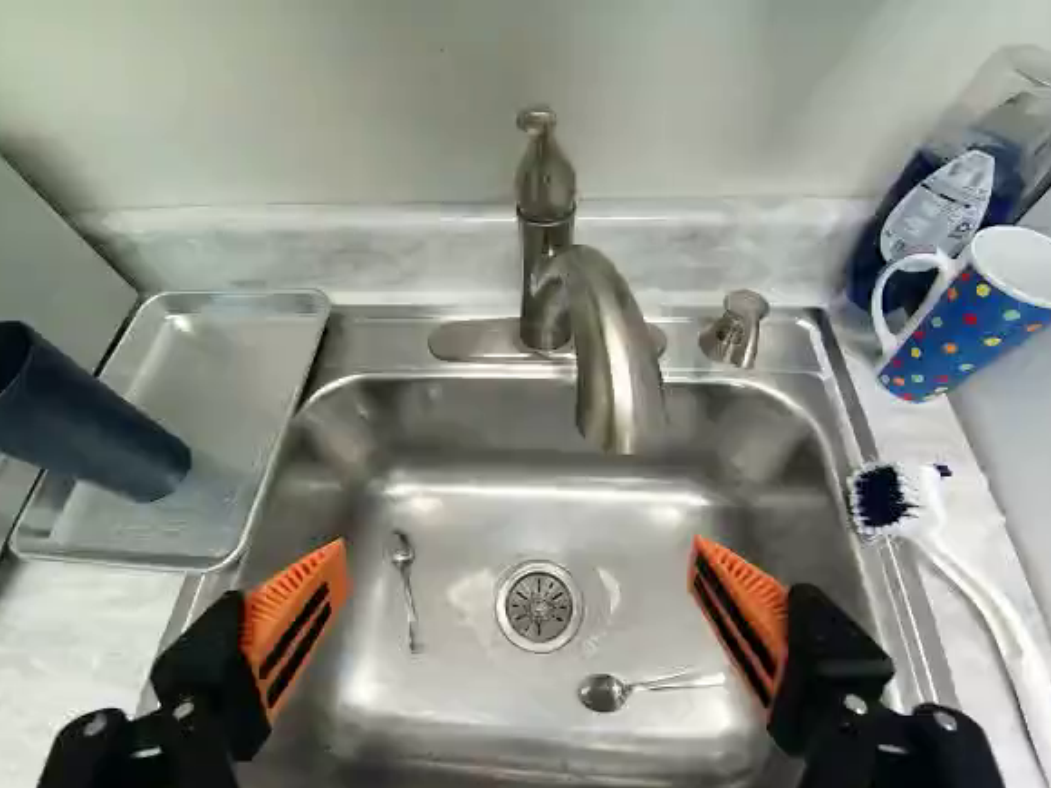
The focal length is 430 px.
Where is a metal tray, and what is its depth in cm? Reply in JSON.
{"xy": [214, 365], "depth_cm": 49.9}
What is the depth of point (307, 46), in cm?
34.1
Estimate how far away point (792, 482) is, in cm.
45.0
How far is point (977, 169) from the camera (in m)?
0.32
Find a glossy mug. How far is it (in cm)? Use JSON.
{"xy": [966, 301], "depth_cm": 33.0}
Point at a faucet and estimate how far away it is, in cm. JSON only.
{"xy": [577, 297], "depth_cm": 24.2}
